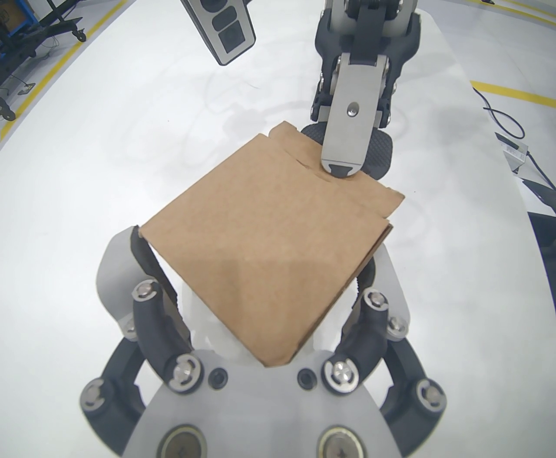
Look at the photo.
**Estimate how far from the lens point 221,293 is.
A. 36 millimeters
B. 80 millimeters**
B.

**Please tell me whether point 407,63 or point 300,215 is farther from the camera.
A. point 407,63
B. point 300,215**
A.

**I'm wondering how far point 357,76 is from point 407,63.
A. 110 millimeters
B. 66 millimeters
C. 184 millimeters
D. 308 millimeters**
D.

**Point 256,295 — depth?
A. 80 millimeters
B. 26 millimeters
C. 141 millimeters
D. 45 millimeters**
A.

**Verify: point 357,76 has smaller depth from the camera than point 117,103.
A. Yes
B. No**
A.

**Is it more than 80 millimeters from the camera to point 170,182?
A. Yes
B. No**
A.

**How much distance lies between point 117,103 and point 221,293, point to point?
A. 82 millimeters
B. 157 millimeters
C. 300 millimeters**
C.

**How far apart are point 256,295 and point 300,215 in real space, point to point?
A. 40 millimeters
B. 26 millimeters
C. 92 millimeters
D. 61 millimeters**
A.

